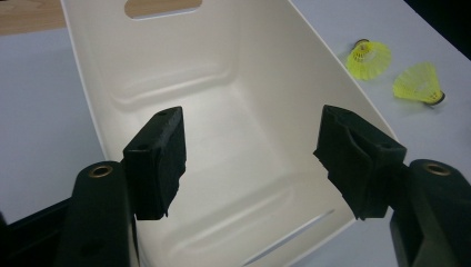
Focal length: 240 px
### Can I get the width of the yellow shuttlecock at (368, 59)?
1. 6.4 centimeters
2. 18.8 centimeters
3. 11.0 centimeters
1

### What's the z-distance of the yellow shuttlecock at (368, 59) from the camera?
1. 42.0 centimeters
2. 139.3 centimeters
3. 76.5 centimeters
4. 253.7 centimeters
1

